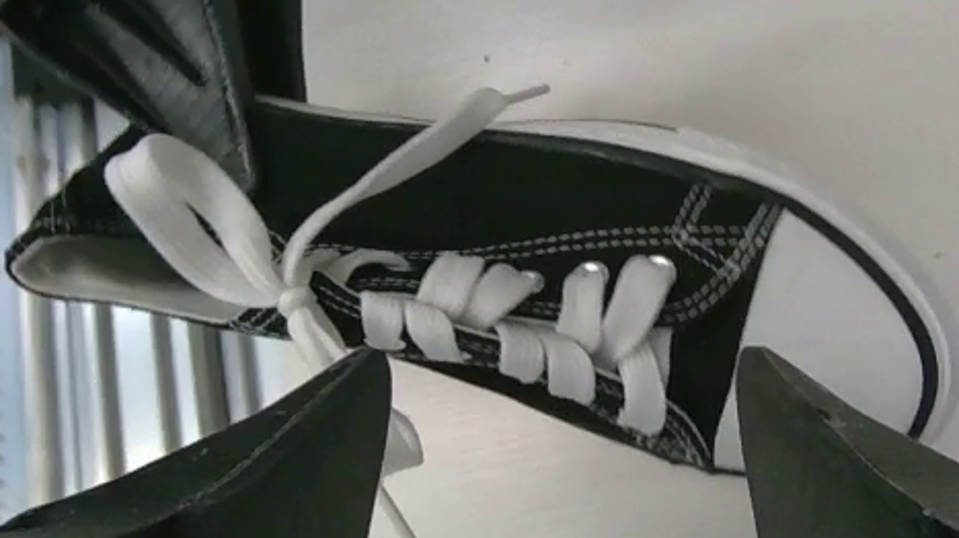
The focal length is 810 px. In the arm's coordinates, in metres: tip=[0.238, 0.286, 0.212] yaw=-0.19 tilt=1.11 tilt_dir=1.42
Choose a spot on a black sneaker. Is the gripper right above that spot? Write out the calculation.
Black sneaker: pixel (586, 270)
Spot straight below the gripper: (578, 383)
Error right in the picture ≈ 0.002 m
Error up in the picture ≈ 0.026 m
Picture right, in the arm's axes = (cos(yaw), sin(yaw)) = (cos(-0.19), sin(-0.19)) = (0.982, -0.189)
Picture up, in the arm's axes = (-sin(yaw), cos(yaw)) = (0.189, 0.982)
Move = error right · picture right + error up · picture up = 0.002 · (0.982, -0.189) + 0.026 · (0.189, 0.982) = (0.007, 0.025) m
New position = tip + move = (0.238, 0.286) + (0.007, 0.025) = (0.245, 0.311) m
Length of the move = √(0.007² + 0.025²) = 0.026 m
Lined up (within 0.02 m)? 0.026 ≥ 0.02, so no
